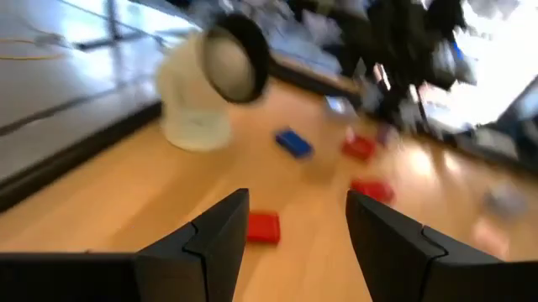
Q1. Based on this wrist cam shot, is the red charger block at (264, 223) left of where the TCP is now?
A1. Yep.

Q2. Identify whether the end effector should move up or down in the wrist image to point at the red charger block at (264, 223).
A2. Down.

Q3. How far must you still advance to be level with the red charger block at (264, 223)?
A3. Approx. 16.3 centimeters.

Q4. How far must the jaws travel forward to reach the level of the small blue block at (290, 141)?
A4. Approx. 32.7 centimeters.

